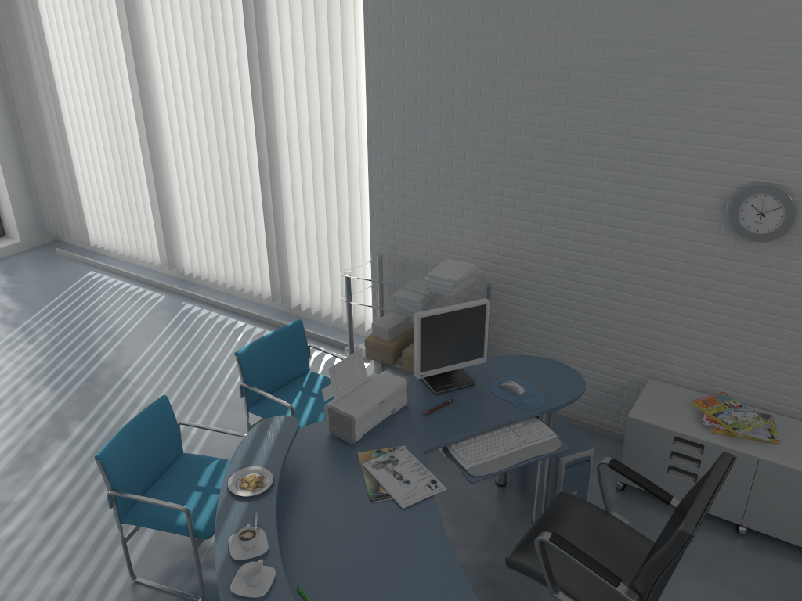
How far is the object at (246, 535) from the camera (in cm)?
220.4
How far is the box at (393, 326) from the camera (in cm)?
445.9
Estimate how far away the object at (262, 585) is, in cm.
207.9
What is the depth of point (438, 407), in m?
3.12
